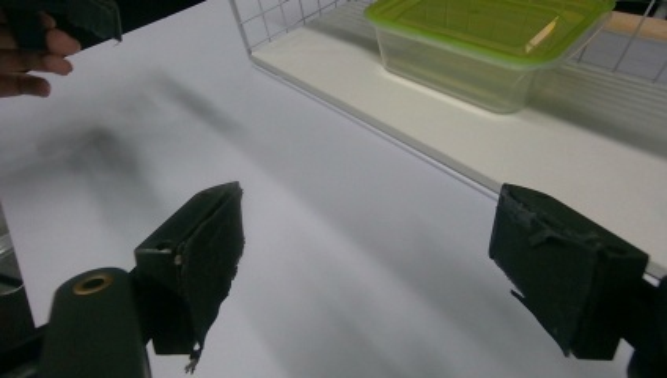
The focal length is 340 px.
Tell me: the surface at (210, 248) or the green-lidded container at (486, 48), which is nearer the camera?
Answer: The surface at (210, 248) is closest.
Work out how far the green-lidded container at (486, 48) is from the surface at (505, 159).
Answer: Around 72 mm.
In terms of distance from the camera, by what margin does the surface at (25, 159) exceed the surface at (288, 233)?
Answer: It's 89 mm farther away.
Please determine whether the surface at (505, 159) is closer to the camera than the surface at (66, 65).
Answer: Yep.
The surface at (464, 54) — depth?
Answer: Looks like 226 mm.
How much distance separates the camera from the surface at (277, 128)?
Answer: I'd estimate 296 mm.
